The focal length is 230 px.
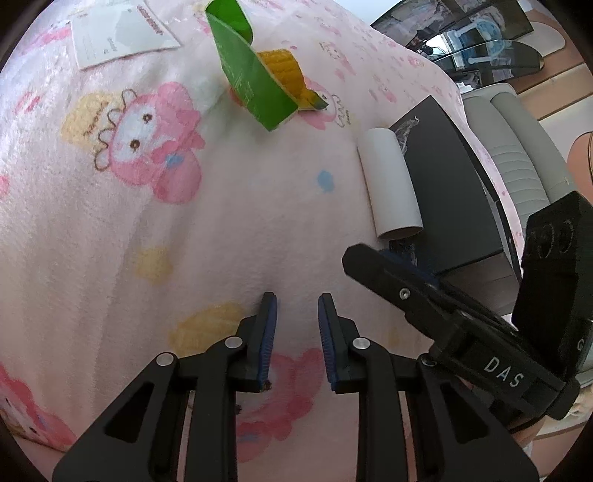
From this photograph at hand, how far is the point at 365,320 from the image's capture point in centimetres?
15.3

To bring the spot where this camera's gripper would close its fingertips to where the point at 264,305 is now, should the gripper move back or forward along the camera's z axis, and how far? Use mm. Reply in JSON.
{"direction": "back", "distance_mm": 27}

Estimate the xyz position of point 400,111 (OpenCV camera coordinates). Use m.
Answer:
(0.215, -0.266, 0.373)

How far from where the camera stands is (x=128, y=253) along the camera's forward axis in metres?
0.08

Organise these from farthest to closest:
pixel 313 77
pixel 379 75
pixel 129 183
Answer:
pixel 379 75 → pixel 313 77 → pixel 129 183

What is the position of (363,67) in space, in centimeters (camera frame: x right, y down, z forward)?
(14.0, -35.3, 34.7)

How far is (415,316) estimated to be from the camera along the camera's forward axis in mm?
85

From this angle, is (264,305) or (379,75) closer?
(264,305)

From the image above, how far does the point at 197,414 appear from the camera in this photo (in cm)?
4.4

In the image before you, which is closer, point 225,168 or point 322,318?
point 322,318

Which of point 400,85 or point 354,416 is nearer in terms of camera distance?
point 354,416

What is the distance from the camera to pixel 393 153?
0.585 feet

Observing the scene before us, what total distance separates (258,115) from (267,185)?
1.75 inches

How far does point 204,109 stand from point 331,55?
28.0cm

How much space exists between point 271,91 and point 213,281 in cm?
10.4

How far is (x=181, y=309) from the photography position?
0.09 m

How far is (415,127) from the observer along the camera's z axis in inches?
9.07

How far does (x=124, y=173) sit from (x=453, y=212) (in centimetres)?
22.9

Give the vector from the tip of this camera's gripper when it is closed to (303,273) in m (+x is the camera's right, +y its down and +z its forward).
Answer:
(0.005, -0.017, 0.001)

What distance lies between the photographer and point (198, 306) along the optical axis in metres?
0.09

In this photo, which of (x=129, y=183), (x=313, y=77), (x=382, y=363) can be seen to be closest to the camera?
(x=382, y=363)

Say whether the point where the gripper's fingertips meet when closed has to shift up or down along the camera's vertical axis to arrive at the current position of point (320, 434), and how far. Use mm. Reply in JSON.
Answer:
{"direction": "down", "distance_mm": 92}

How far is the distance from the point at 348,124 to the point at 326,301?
18.8 centimetres

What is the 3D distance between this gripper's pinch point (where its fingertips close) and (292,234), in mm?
39

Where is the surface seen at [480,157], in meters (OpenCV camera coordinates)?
(0.657, -0.298, 0.563)

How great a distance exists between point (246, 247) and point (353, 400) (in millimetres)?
128

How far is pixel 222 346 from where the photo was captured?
0.07 m
